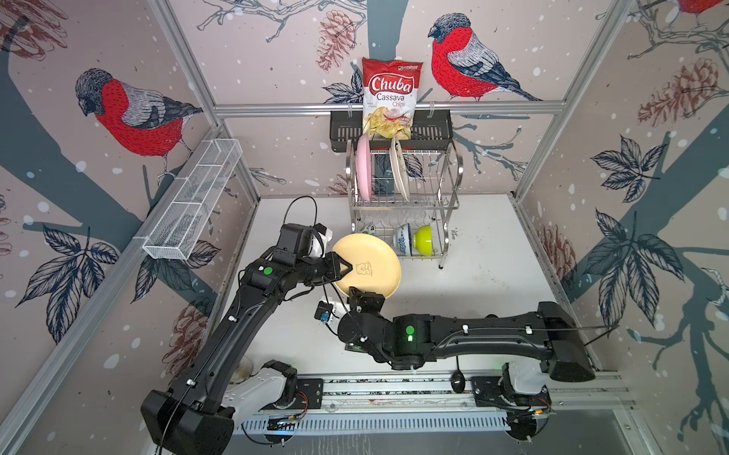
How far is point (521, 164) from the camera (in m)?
1.171
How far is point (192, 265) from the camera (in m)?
0.867
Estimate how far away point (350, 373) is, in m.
0.835
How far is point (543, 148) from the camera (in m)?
1.075
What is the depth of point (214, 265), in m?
0.972
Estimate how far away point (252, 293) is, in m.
0.479
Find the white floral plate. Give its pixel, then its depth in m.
(397, 153), 0.863 m
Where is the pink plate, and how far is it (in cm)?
(363, 157), 71.3 cm
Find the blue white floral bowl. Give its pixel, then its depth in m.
(404, 241), 0.912 m
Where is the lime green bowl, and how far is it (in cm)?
(423, 239), 94.1 cm
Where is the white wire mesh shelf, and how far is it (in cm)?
(188, 202), 78.4 cm
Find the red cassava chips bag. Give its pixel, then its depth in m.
(389, 91), 0.841 m
